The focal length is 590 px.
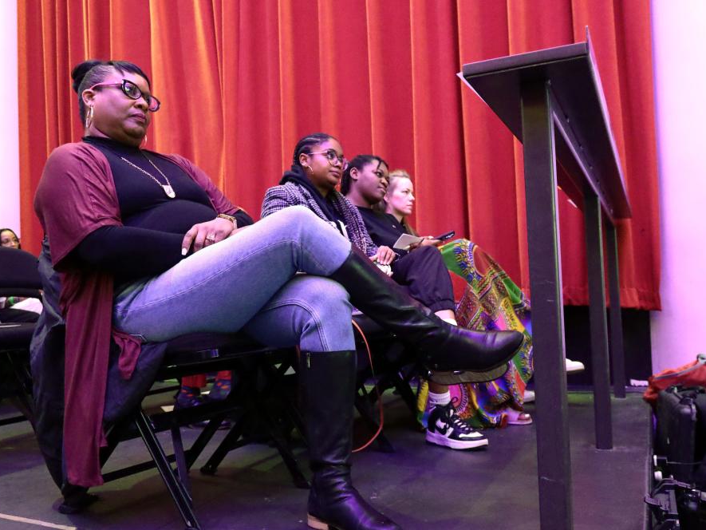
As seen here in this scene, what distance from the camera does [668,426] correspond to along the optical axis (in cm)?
155

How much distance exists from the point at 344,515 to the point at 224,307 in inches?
18.1

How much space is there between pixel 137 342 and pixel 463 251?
1342mm

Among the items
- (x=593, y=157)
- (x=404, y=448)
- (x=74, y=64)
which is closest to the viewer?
(x=593, y=157)

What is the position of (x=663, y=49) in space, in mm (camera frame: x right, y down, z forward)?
(1324, -921, 2545)

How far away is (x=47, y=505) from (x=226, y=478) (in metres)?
0.42

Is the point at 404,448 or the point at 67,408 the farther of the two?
the point at 404,448

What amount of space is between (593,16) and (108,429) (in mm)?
2409

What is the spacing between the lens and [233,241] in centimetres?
118

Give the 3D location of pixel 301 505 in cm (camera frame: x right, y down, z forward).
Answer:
(-11, 53, 131)

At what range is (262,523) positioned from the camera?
1.22m

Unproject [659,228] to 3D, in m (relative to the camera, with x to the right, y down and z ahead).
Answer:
(1.26, -0.15, 2.46)

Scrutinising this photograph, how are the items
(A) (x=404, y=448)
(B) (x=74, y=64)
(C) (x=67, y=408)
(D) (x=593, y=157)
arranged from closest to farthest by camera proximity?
(C) (x=67, y=408) → (D) (x=593, y=157) → (A) (x=404, y=448) → (B) (x=74, y=64)

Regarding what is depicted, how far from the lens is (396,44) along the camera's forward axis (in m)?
2.91

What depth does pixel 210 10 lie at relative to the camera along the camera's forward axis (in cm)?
337

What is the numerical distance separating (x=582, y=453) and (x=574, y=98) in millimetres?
1044

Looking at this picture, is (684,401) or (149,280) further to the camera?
(684,401)

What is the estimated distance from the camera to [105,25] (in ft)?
12.2

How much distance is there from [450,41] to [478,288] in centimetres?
126

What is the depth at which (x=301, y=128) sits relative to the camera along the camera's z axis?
3.12m

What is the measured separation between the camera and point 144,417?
4.18 ft

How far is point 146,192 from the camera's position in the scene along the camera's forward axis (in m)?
1.36

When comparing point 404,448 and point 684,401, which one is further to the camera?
point 404,448
